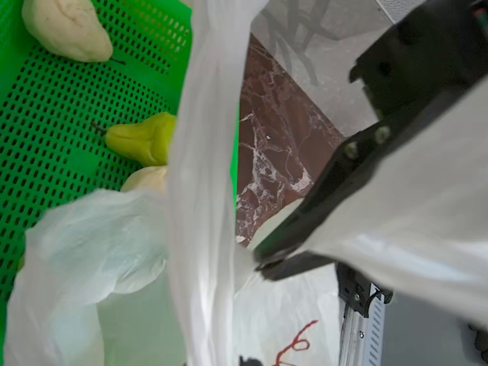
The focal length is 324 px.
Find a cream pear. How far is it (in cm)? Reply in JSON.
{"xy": [65, 21], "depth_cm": 33.0}
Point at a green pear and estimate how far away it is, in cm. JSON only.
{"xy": [147, 139], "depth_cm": 34.3}
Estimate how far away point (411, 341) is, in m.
0.568
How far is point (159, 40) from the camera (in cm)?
41.3
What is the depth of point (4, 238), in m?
0.276
